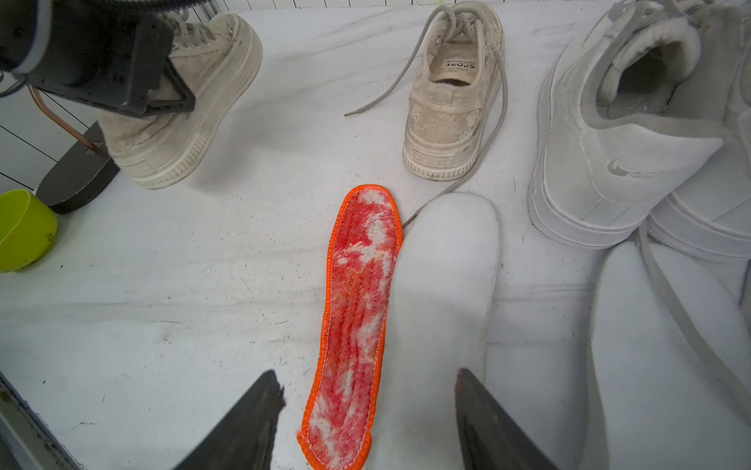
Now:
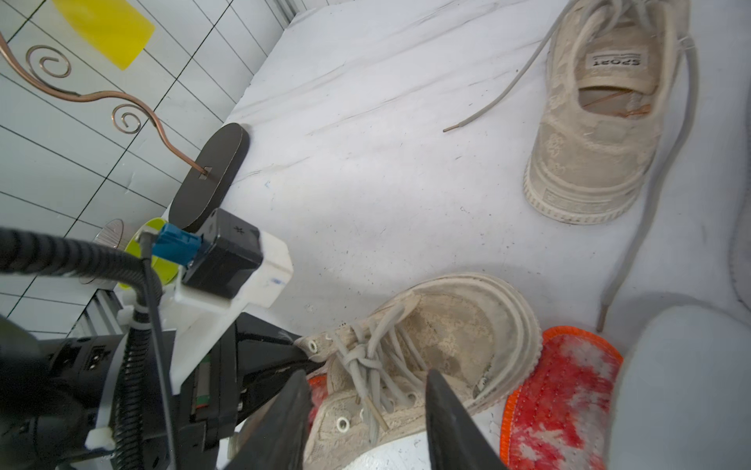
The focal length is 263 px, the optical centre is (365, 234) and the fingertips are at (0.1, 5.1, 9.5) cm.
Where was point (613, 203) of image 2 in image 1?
[456, 158]
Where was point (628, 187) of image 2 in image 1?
[464, 143]
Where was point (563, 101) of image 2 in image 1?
[421, 81]
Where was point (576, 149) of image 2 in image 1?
[427, 111]
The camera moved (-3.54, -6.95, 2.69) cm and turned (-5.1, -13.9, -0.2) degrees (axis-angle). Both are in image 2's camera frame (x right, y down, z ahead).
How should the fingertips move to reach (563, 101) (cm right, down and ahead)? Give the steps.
Match in image 1: (421, 81)
Lens distortion: small, but non-square pixels can throw off triangulation
Depth by eye: about 19.6 cm
Right of the camera: about 14.8 cm
Down from the camera: about -9.3 cm
From the fingertips = (right, down, depth) - fingertips = (14.8, -9.3, 19.6) - (0.1, 5.1, 9.5) = (14.7, -14.4, 10.1) cm
Between the fingers? no
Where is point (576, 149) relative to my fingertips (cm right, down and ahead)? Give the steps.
Match in image 1: (427, 111)
Lens distortion: small, but non-square pixels can throw off triangulation
Depth by eye: about 18.4 cm
Right of the camera: about 14.8 cm
Down from the camera: about -5.6 cm
From the fingertips = (right, down, depth) - fingertips = (14.8, -5.6, 18.4) - (0.1, 5.1, 9.5) = (14.7, -10.7, 8.9) cm
Between the fingers? no
